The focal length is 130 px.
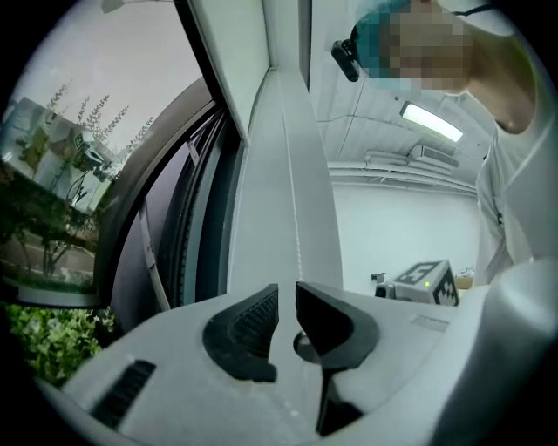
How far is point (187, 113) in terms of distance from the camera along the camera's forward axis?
0.283 m

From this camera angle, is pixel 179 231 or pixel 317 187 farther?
pixel 317 187

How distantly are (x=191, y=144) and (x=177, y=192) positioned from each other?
142 millimetres

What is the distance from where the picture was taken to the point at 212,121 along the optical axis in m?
0.322

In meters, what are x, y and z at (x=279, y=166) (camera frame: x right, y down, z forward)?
(-0.004, -0.139, 0.317)

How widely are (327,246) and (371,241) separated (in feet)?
6.084

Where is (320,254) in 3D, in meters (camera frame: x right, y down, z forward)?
(0.075, 0.064, 0.243)

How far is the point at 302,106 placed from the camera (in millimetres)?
404

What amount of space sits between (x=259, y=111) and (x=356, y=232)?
1.816m

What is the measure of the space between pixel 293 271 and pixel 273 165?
25.4cm

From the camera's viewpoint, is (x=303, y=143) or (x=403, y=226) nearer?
(x=303, y=143)

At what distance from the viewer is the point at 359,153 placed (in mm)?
1694

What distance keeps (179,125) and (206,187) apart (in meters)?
0.273

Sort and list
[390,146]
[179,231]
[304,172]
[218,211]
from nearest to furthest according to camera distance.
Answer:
[179,231]
[218,211]
[304,172]
[390,146]

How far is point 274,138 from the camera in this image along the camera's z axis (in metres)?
0.355

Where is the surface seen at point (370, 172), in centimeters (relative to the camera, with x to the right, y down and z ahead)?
(126.5, -71.0, 159.8)

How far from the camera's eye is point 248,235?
0.268 metres

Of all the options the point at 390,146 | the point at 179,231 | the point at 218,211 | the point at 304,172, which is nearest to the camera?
the point at 179,231

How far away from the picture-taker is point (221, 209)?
0.840 ft

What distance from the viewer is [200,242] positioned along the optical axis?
23.7cm

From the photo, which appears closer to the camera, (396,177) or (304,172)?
(304,172)

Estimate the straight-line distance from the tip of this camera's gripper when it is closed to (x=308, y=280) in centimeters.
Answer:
13.8

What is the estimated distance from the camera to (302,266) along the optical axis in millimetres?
239

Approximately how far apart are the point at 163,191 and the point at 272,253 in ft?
1.122

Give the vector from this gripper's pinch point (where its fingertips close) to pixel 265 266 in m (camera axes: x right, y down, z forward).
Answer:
(-0.038, 0.034, 0.135)

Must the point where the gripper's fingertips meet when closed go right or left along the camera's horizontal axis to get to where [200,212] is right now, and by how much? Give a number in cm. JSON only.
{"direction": "left", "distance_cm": 15.7}

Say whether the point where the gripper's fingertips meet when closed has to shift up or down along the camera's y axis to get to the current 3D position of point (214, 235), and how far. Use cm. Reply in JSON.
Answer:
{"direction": "up", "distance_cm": 2.6}
